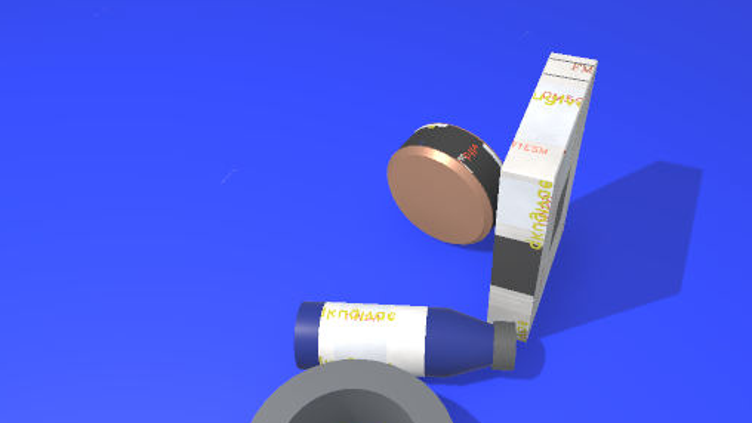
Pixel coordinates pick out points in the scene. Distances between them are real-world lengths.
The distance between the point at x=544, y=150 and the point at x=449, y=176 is 0.106 meters.
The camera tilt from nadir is 44 degrees.
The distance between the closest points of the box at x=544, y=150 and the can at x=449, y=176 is 0.010 meters.
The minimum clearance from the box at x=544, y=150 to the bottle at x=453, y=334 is 0.004 meters.
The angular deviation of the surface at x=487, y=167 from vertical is 46 degrees.
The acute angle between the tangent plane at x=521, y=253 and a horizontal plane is 90 degrees.
